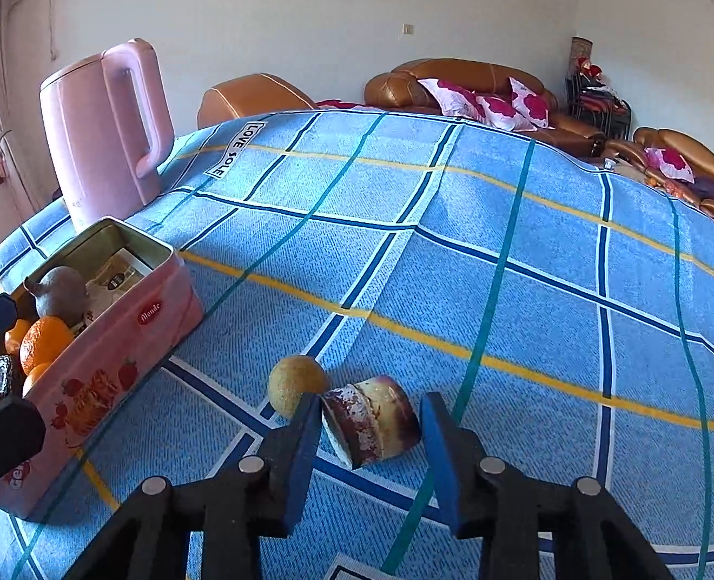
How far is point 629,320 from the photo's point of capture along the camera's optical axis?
165mm

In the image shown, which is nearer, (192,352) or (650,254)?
(192,352)

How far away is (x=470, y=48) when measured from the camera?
2.265m

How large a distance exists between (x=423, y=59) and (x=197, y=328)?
2760 millimetres

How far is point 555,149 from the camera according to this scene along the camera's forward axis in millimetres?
259

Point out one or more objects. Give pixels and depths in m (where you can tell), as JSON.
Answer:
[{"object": "small yellow-brown round fruit", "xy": [297, 384]}, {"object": "blue checked tablecloth", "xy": [527, 295], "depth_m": 0.186}]

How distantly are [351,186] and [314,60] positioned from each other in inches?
88.42

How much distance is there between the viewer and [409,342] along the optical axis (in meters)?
0.167

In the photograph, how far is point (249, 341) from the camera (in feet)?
0.564

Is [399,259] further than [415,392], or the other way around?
[399,259]

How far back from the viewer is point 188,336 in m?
0.180

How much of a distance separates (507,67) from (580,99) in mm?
1050

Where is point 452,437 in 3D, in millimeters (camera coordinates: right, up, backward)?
(27, -42, -86)

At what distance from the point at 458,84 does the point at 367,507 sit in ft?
8.967

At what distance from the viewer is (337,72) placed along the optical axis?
2.030 meters

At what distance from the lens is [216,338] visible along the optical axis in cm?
17.5

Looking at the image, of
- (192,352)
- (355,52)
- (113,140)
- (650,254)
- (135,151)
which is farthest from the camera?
(355,52)

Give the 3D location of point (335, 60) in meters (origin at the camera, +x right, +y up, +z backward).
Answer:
(-0.169, 1.646, -1.964)
